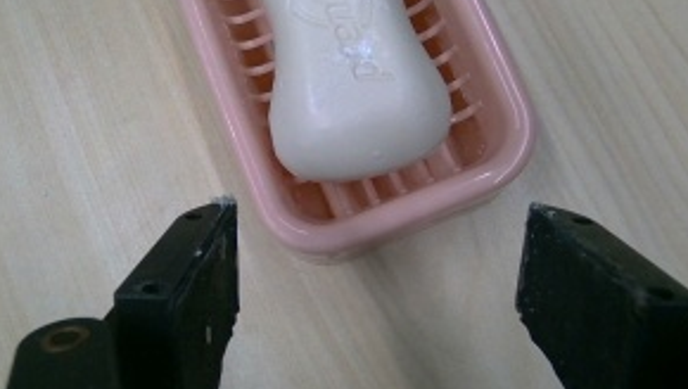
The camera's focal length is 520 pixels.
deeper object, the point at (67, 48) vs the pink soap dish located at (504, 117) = point at (67, 48)
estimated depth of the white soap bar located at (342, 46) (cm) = 13.2
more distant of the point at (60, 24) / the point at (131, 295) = point at (60, 24)
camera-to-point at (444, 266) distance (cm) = 17.3
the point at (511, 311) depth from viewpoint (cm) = 17.0
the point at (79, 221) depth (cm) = 17.8
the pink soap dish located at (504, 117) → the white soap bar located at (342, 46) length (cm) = 5.1
